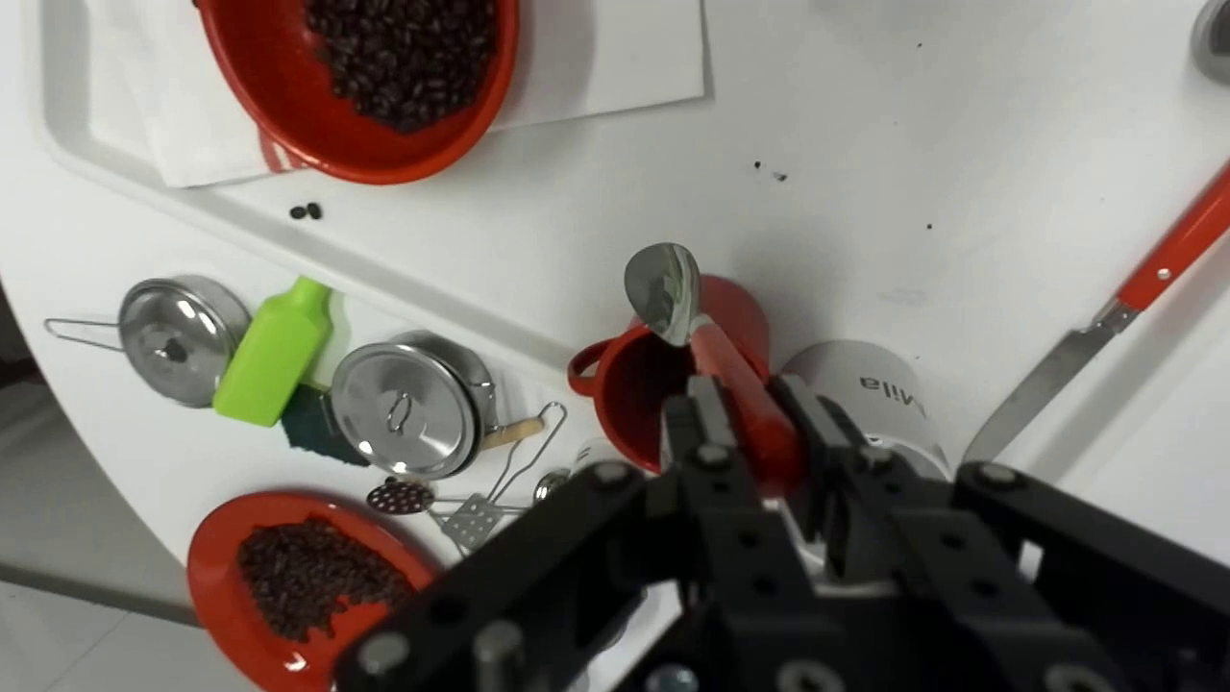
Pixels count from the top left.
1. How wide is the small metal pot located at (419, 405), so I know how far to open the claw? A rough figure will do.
About 98 millimetres.
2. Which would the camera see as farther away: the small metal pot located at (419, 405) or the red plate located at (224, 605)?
Looks like the red plate.
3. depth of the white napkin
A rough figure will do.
The depth is 355 millimetres.
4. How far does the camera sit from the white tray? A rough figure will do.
The white tray sits about 345 millimetres away.
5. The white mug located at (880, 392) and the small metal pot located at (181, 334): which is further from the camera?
The small metal pot is more distant.
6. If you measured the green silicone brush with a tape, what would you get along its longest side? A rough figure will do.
It's 102 millimetres long.
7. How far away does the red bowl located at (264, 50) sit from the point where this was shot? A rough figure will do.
It's roughly 361 millimetres from the lens.
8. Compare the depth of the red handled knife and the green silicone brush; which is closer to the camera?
The red handled knife is closer.
